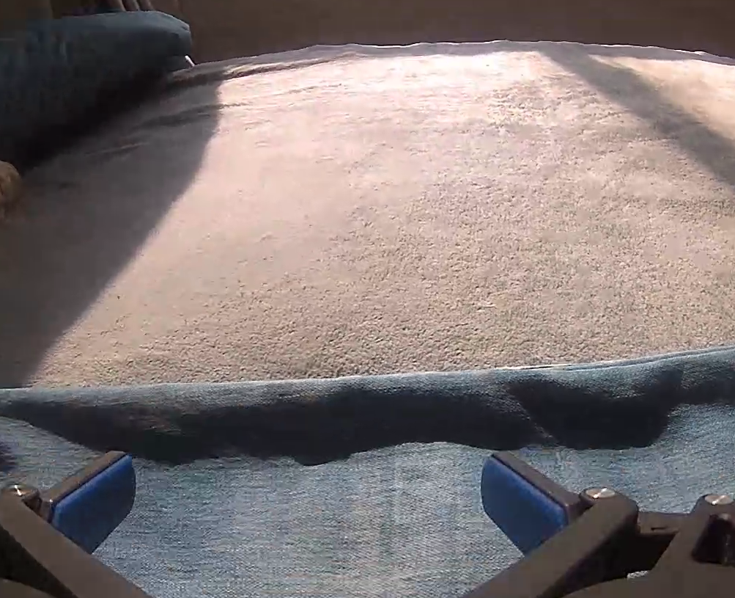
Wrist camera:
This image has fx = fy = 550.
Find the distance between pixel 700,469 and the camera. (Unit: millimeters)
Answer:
About 160 mm
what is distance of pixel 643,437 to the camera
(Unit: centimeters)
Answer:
About 17.5 cm
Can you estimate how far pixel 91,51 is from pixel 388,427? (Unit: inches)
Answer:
About 28.4 in
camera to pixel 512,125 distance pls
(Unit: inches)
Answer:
About 17.1 in
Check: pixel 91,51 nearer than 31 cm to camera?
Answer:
No
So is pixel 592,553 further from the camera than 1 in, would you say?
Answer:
Yes
